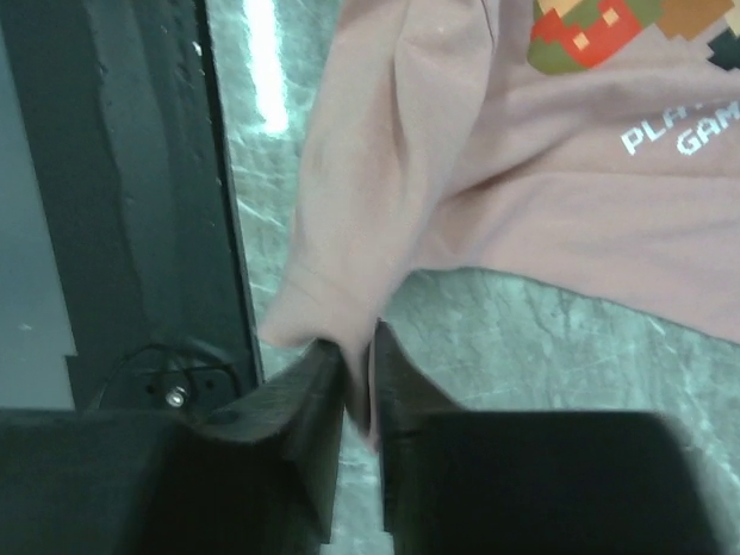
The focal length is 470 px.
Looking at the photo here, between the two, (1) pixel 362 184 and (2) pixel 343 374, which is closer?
(2) pixel 343 374

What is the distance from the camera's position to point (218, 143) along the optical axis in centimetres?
28.9

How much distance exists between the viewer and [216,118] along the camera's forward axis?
0.29 metres

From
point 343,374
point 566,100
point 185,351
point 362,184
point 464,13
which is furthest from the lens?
point 185,351

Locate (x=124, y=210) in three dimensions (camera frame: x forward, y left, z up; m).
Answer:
(0.295, 0.155, 0.043)

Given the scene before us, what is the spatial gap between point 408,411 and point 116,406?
304 mm

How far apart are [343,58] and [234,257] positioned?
0.16m

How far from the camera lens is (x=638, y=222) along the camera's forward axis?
11.35 inches

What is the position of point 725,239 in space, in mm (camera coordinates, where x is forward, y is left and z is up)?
(288, -223, 24)

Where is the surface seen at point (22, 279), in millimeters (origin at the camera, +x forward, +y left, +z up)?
(306, 228, -1)

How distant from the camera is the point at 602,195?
28.5cm

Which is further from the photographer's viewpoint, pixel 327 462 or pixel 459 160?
pixel 459 160

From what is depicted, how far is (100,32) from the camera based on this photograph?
0.28m

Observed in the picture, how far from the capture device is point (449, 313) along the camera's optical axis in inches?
11.93

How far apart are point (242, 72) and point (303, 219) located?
0.580 ft

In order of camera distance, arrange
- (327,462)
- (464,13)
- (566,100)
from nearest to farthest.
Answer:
(327,462) → (464,13) → (566,100)

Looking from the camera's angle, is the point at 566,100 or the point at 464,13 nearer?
the point at 464,13

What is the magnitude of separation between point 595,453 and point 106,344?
339 millimetres

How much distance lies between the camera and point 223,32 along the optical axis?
10.94 inches

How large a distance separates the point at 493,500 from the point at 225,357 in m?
0.30

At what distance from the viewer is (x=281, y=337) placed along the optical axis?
0.461 ft

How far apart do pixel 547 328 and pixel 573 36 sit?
0.577ft

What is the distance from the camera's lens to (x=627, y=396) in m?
0.31
